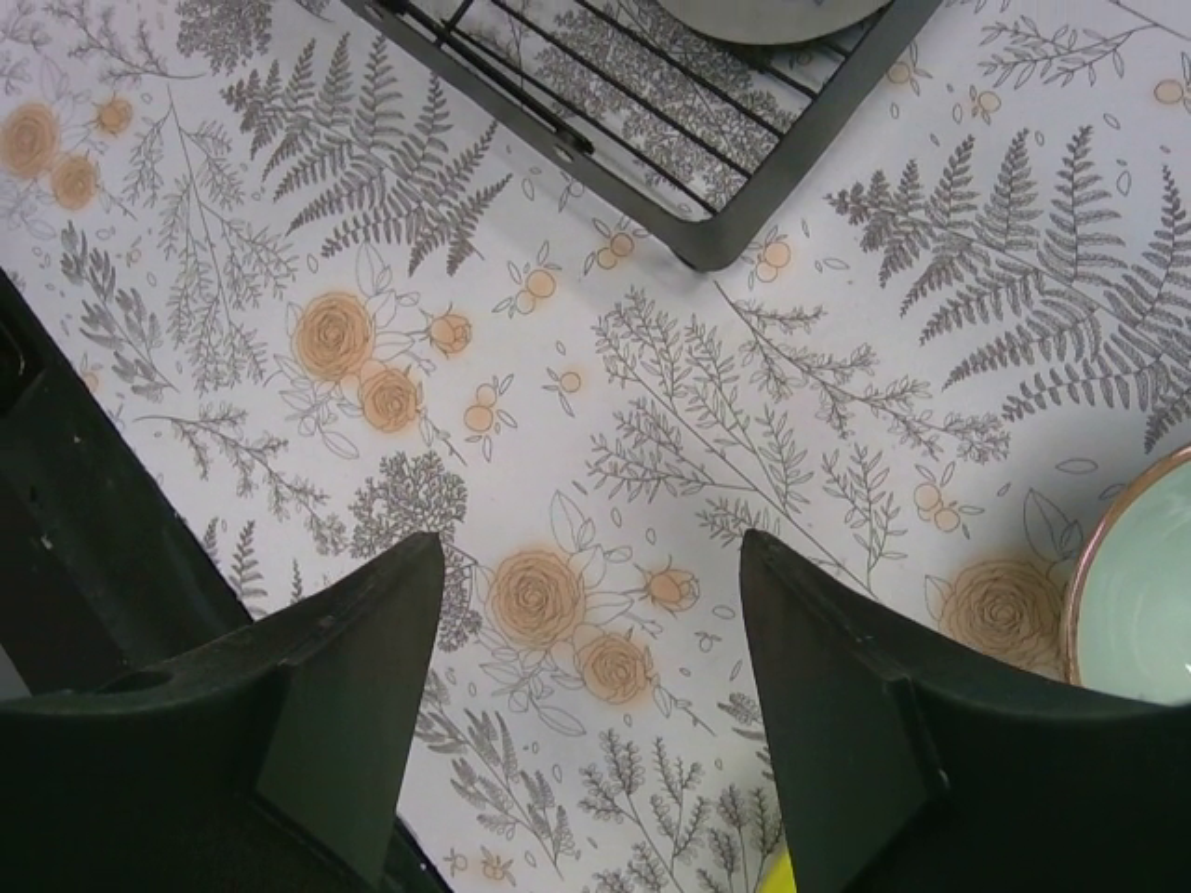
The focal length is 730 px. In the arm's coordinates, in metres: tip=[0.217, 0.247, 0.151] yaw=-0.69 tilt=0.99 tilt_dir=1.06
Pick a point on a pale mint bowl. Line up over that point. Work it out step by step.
Pale mint bowl: at (1126, 622)
Going straight down, the gripper lands at: (683, 537)
Offset right in the picture: about 0.140 m
Offset up in the picture: about -0.025 m
Picture right, in the arm's axes = (cos(yaw), sin(yaw)) = (cos(-0.69), sin(-0.69)) = (0.771, -0.637)
Picture up, in the arm's axes = (-sin(yaw), cos(yaw)) = (0.637, 0.771)
Move = offset right * picture right + offset up * picture up = 0.140 * (0.771, -0.637) + (-0.025) * (0.637, 0.771) = (0.092, -0.108) m
Goal = tip + move = (0.217, 0.247) + (0.092, -0.108) = (0.309, 0.139) m
Distance to move = sqrt(0.092^2 + (-0.108)^2) = 0.142 m
Lined up before the move (within 0.02 m)? 0.142 >= 0.02, so no
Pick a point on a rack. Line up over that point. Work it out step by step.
Rack: at (693, 131)
Going straight down, the gripper lands at: (683, 537)
Offset right in the picture: about 0.006 m
Offset up in the picture: about 0.159 m
Picture right, in the arm's axes = (cos(yaw), sin(yaw)) = (cos(-0.69), sin(-0.69)) = (0.771, -0.637)
Picture up, in the arm's axes = (-sin(yaw), cos(yaw)) = (0.637, 0.771)
Move = offset right * picture right + offset up * picture up = 0.006 * (0.771, -0.637) + 0.159 * (0.637, 0.771) = (0.106, 0.119) m
Goal = tip + move = (0.217, 0.247) + (0.106, 0.119) = (0.323, 0.366) m
Distance to move = sqrt(0.106^2 + 0.119^2) = 0.159 m
Lined up before the move (within 0.02 m)? 0.159 >= 0.02, so no
